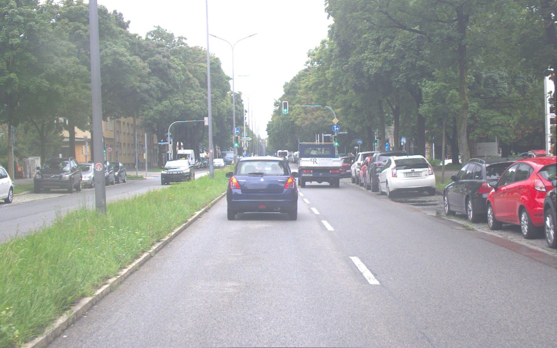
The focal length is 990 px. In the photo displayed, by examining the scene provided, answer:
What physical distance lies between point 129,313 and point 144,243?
427 centimetres

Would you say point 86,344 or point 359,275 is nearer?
point 86,344

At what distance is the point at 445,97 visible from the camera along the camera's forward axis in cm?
4143

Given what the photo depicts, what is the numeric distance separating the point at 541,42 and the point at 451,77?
52.6 feet

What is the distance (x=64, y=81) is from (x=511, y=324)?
4286cm

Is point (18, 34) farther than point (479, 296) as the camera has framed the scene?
Yes

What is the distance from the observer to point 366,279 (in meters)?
12.4

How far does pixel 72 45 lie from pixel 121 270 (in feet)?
134

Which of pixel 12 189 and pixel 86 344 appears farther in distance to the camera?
pixel 12 189

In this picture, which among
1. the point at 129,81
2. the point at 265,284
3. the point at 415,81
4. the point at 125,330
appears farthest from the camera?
the point at 129,81

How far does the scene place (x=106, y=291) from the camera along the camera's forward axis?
10.4 m

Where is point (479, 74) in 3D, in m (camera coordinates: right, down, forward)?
(9.22, -4.34, 45.16)

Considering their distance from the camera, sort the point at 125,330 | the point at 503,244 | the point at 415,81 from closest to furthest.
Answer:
the point at 125,330 → the point at 503,244 → the point at 415,81

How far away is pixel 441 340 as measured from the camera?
327 inches

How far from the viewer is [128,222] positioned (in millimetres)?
15248

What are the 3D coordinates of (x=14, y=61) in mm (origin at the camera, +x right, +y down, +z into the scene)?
(-14866, -6176, 56450)

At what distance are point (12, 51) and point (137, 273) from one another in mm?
38745

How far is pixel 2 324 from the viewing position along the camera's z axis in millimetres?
6958

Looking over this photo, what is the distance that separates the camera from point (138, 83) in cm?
6481

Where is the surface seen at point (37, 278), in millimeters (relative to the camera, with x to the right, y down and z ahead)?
(-2017, 904, 8377)

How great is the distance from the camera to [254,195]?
2248 cm

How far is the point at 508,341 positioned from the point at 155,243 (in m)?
7.54

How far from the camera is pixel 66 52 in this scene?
168ft
